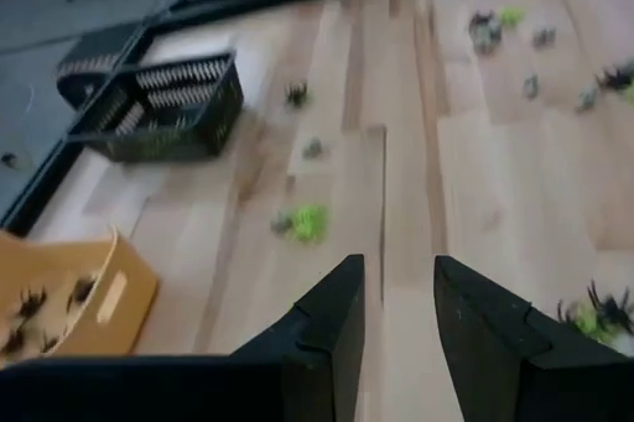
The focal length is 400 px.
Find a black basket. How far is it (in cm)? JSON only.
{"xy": [160, 114], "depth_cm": 45.7}
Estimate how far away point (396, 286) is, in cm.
26.1
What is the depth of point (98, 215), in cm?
38.0
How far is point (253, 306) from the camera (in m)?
0.279
